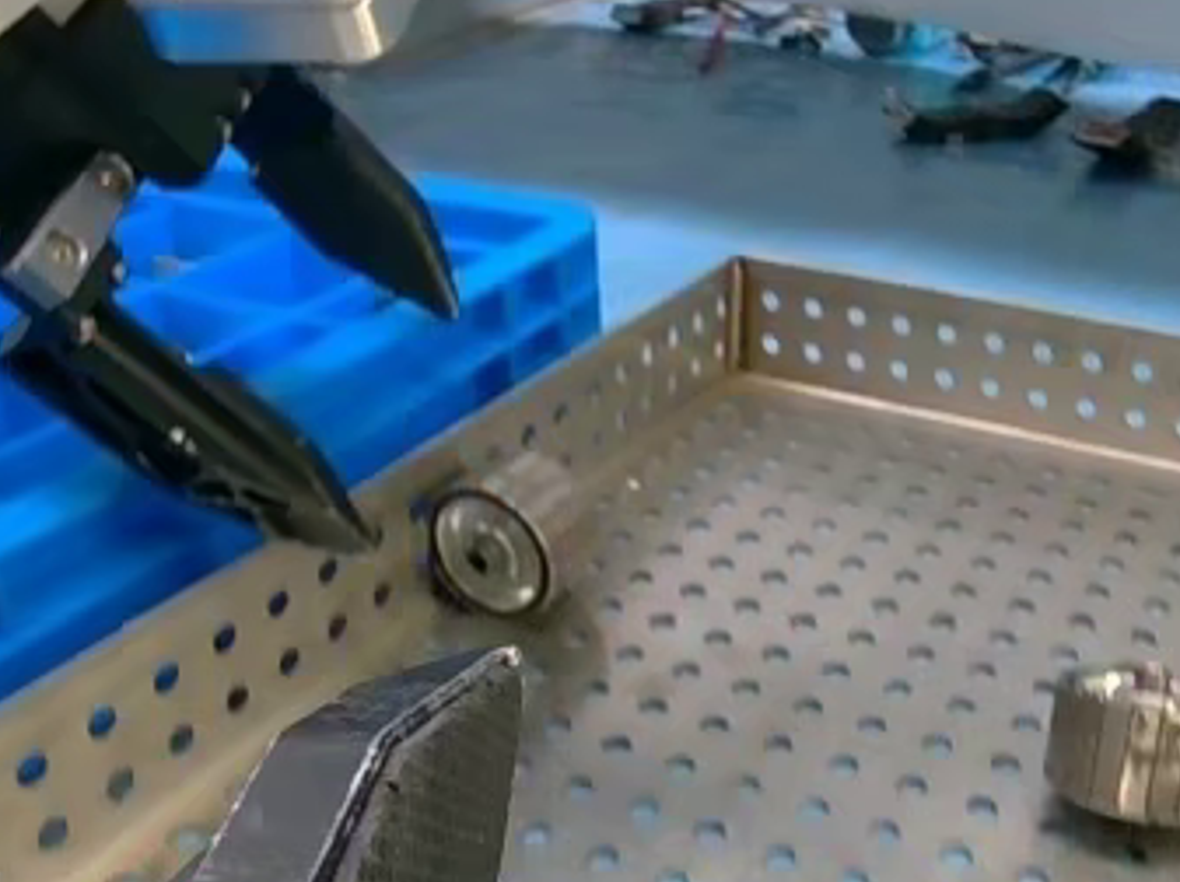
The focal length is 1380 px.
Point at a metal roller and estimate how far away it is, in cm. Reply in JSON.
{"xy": [1139, 747], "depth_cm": 25.3}
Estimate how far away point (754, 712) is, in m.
0.301
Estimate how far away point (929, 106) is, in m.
0.759
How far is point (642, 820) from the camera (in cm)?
27.1
